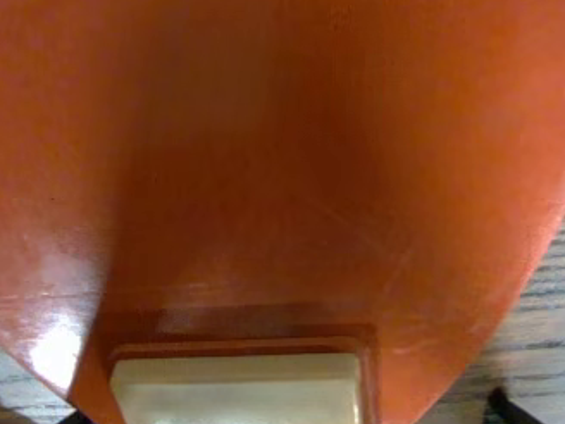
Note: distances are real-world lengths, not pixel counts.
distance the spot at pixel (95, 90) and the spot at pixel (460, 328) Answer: A string stretched from the spot at pixel (95, 90) to the spot at pixel (460, 328) would measure 53 mm.
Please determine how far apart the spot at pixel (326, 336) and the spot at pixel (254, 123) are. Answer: Taking depth into account, the spot at pixel (326, 336) and the spot at pixel (254, 123) are 31 mm apart.
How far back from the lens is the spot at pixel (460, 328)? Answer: The depth of the spot at pixel (460, 328) is 72 mm.
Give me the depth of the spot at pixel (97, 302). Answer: Along the camera's viewing axis, the spot at pixel (97, 302) is 76 mm out.
